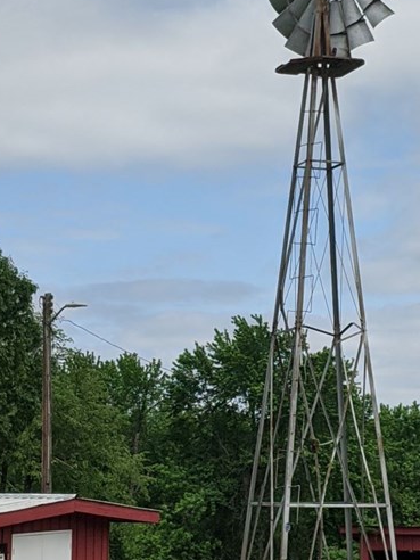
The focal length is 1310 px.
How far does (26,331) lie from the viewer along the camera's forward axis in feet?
149

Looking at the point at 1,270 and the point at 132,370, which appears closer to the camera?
the point at 1,270

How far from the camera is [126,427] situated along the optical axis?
57.6 metres

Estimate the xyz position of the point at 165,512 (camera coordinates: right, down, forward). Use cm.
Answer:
(-164, 861, 4850)

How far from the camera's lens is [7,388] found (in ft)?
145

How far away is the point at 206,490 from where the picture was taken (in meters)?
47.9

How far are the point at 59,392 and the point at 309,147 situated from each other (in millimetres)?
34064

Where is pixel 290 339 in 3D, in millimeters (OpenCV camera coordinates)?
(1147, 848, 18519)

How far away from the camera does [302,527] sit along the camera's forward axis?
156 feet

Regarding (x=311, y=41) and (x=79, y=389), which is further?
(x=79, y=389)

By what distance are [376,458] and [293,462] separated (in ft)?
108

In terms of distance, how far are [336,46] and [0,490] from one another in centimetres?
3479

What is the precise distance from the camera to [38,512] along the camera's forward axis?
25.2 m

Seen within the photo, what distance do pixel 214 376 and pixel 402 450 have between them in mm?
8762

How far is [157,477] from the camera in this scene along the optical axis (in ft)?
177

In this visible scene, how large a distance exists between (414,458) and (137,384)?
17573mm

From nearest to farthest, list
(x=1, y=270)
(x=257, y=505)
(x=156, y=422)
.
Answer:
(x=257, y=505)
(x=1, y=270)
(x=156, y=422)

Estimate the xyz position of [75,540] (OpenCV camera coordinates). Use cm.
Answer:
(-292, 565, 2856)

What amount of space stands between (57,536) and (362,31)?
1522 centimetres

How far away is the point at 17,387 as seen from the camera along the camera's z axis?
145 feet

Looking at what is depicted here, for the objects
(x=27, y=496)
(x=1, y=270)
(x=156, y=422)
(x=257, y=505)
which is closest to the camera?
(x=257, y=505)

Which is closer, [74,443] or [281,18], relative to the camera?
[281,18]

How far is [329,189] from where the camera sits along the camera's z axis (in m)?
16.1
